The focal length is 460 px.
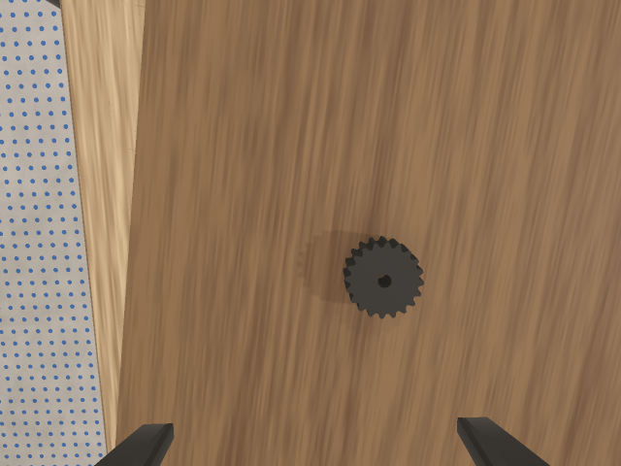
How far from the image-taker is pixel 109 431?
0.28 m

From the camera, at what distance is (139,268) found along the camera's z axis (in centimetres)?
25.9

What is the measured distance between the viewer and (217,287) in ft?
0.85

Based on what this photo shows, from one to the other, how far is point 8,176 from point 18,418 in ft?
1.82

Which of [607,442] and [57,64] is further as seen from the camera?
[57,64]

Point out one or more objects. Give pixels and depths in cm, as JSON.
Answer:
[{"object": "gear", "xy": [386, 287], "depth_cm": 23.8}]

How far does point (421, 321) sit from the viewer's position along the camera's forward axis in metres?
0.26

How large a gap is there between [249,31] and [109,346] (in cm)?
19.2

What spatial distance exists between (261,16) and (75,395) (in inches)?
42.19

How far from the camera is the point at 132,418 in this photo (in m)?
0.27

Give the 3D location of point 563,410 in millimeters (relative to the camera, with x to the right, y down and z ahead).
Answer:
(148, 103, 268)

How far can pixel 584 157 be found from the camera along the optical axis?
24.6 centimetres

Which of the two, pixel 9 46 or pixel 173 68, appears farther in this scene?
pixel 9 46

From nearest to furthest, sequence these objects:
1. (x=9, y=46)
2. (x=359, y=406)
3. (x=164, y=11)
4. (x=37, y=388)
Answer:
(x=164, y=11) → (x=359, y=406) → (x=9, y=46) → (x=37, y=388)

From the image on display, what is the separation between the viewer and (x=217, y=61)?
0.24 metres

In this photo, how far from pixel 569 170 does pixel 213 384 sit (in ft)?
0.76

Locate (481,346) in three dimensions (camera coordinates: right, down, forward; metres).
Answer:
(0.098, 0.065, 0.263)

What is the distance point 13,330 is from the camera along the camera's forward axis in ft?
3.36
